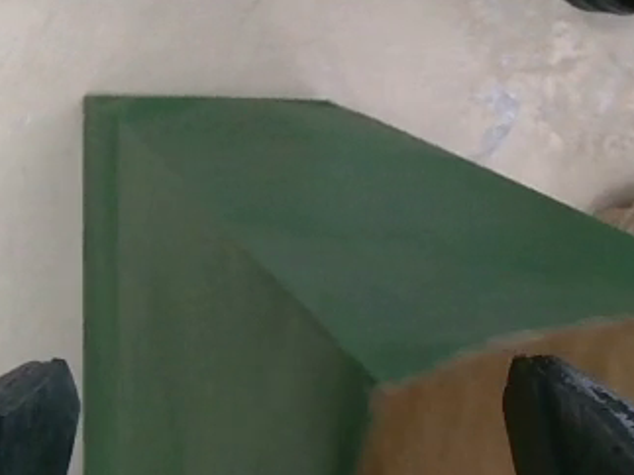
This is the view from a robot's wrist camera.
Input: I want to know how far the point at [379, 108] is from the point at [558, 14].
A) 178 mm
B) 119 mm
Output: B)
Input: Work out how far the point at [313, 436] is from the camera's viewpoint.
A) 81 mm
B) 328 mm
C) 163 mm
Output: C)
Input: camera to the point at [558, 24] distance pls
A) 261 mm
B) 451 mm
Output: B)
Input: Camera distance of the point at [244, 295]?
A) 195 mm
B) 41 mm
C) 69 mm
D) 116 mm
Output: A)
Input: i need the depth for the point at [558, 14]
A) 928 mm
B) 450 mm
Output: B)
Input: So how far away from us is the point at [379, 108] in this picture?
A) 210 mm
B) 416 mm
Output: B)
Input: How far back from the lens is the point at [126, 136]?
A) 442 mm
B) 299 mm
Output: B)
